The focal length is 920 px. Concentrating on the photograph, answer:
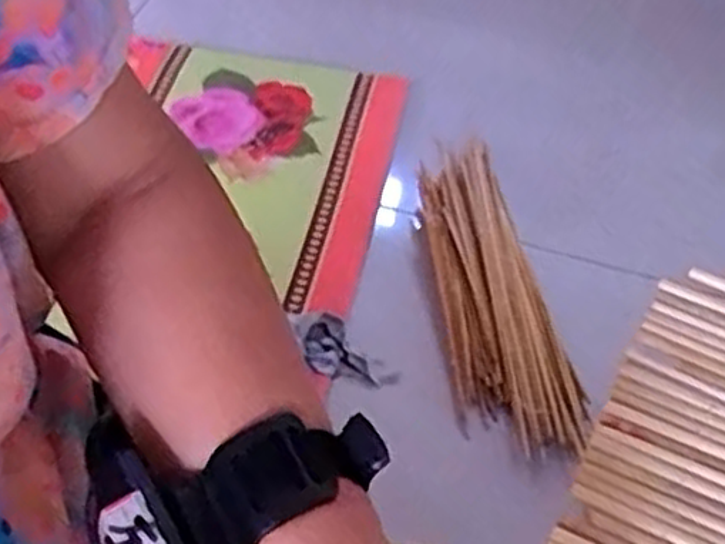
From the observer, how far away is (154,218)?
35.5cm

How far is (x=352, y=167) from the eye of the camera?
0.980m

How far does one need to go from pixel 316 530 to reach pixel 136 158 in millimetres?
156

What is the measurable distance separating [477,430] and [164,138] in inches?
20.31

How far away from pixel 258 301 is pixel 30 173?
0.319 feet

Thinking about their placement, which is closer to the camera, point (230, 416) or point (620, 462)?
point (230, 416)

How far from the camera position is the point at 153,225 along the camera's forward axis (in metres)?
0.354

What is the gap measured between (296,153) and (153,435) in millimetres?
674

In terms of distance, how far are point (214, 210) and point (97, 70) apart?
0.267 feet

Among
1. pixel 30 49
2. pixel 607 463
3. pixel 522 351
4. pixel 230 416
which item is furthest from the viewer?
pixel 522 351

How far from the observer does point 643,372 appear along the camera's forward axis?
1.542 ft

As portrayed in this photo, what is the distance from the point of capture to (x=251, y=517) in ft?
1.022

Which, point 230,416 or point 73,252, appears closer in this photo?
point 230,416

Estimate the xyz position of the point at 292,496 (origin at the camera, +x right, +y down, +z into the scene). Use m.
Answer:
(-0.023, 0.075, 0.310)

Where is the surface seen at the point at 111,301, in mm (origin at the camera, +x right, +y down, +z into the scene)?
(-96, 11, 355)

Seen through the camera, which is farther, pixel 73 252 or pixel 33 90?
pixel 73 252

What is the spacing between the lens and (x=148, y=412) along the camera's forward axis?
13.73 inches

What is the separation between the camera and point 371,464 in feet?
1.052

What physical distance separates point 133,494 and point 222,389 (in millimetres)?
47

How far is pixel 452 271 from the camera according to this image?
2.867 feet

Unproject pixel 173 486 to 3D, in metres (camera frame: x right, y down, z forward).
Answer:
(-0.068, 0.077, 0.331)

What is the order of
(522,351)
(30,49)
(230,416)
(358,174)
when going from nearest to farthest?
(30,49), (230,416), (522,351), (358,174)

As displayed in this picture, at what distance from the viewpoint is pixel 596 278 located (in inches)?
38.63
